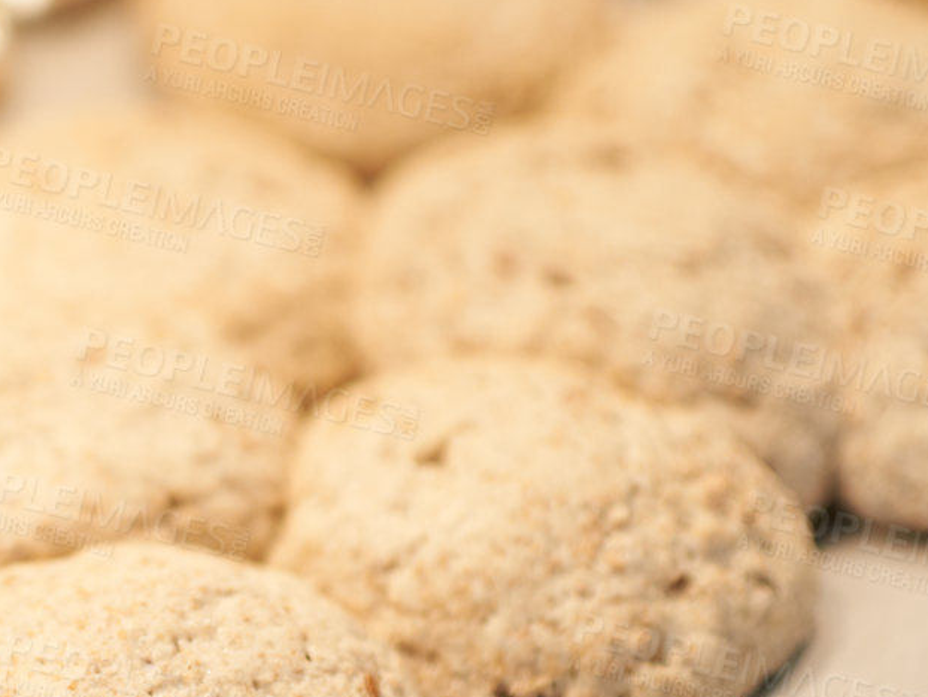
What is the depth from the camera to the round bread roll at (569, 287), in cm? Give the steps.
Edge pixels: (363, 229), (833, 379)
Real size across the line of sight ~ 8.7 cm
Size in the image = sqrt((833 - 363)**2 + (379 - 229)**2) = 493 px
Focal length ~ 3200 px
Distance from the camera = focal length * real size / size in the image = 3200 * 8.7 / 493 = 56.5 cm
